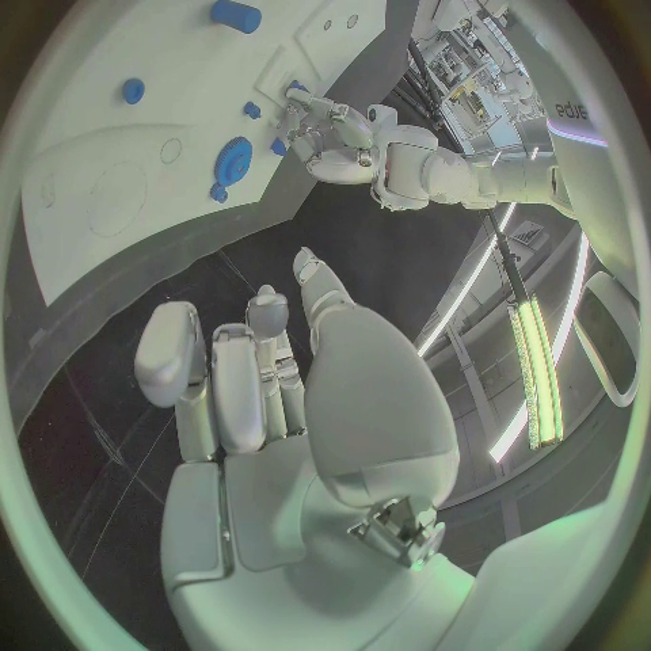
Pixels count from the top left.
Along the viewing direction, how far away is the spot at pixel (x=286, y=191) in centimeters?
roughly 48.5 cm

Along the viewing direction, how far away is the spot at pixel (x=393, y=278) in centimeters?
roughly 115.4 cm

Along the viewing direction, how far away is the spot at pixel (x=471, y=375) in centimeters?
roughly 191.0 cm

Along the viewing direction, how far away is the spot at pixel (x=453, y=407) in centimeters?
roughly 225.1 cm

Along the viewing direction, how far away is the spot at pixel (x=182, y=153) in centimeters?
roughly 12.3 cm

Along the viewing direction, how far away is the spot at pixel (x=412, y=274) in centimeters?
roughly 116.2 cm

what is distance between the spot at pixel (x=471, y=375) and the spot at pixel (x=286, y=191)
Answer in centimeters.
roughly 269.1 cm

Given 100 cm, is the spot at pixel (x=277, y=209) nearer the camera than that? Write 1 for yes and 0 for no.
1

